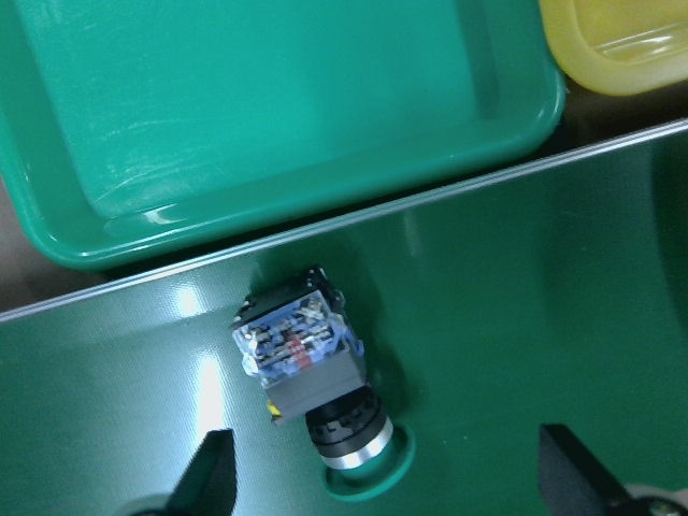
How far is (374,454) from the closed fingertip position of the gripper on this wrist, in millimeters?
20

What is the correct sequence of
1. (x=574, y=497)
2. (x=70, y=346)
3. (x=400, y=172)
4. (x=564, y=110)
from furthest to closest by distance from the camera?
(x=564, y=110), (x=400, y=172), (x=70, y=346), (x=574, y=497)

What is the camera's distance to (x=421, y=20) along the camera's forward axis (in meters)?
0.232

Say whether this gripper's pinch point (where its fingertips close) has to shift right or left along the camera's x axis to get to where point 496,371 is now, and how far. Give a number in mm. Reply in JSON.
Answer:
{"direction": "right", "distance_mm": 47}

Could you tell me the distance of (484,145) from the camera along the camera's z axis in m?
0.224

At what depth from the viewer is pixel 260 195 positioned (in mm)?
233

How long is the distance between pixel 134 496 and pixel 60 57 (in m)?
0.197

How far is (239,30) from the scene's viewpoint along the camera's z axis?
23.0 cm

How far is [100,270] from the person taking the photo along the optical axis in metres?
0.231

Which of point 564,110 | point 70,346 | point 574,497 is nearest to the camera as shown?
point 574,497

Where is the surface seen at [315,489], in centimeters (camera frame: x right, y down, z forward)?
(-1.3, 9.5, 20.6)

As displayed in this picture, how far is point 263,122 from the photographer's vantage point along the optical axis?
9.41 inches

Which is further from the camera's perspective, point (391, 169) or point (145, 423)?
point (391, 169)

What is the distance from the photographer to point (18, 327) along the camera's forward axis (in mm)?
188

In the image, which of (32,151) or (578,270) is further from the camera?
(32,151)

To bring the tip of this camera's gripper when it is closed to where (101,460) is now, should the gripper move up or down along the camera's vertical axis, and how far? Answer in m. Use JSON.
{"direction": "down", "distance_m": 0.024}

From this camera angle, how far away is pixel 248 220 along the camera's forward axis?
0.226m

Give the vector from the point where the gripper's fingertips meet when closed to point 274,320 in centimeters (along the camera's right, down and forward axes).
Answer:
(-3.6, -3.7, 0.8)

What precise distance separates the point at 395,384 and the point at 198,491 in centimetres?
10.0

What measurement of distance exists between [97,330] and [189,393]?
4.2 cm

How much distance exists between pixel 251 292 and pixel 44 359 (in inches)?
3.30

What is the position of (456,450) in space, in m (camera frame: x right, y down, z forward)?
(0.045, 0.079, 0.204)

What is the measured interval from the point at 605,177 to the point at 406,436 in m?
0.123

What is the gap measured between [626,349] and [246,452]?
0.157 metres

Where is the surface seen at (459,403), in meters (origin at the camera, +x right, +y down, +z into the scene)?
(0.045, 0.058, 0.200)

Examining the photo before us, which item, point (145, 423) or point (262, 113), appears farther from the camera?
point (262, 113)

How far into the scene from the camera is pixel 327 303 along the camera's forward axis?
16.8 centimetres
